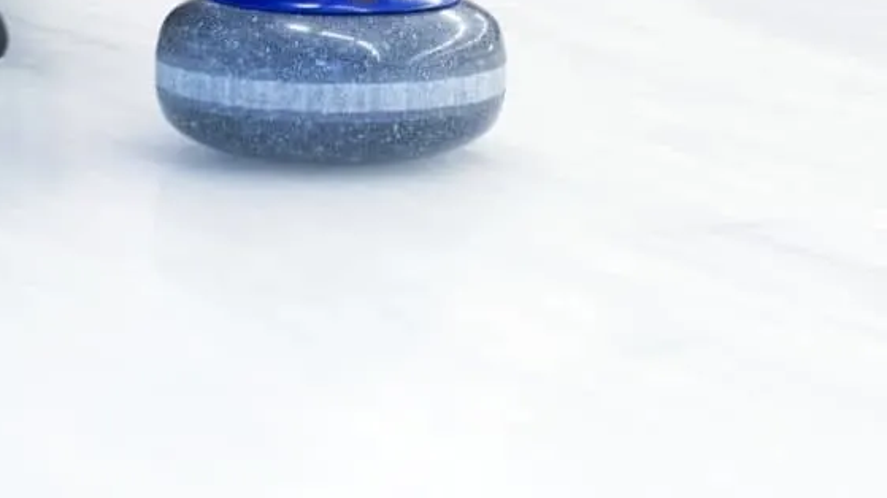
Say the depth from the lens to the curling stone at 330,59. about 316cm
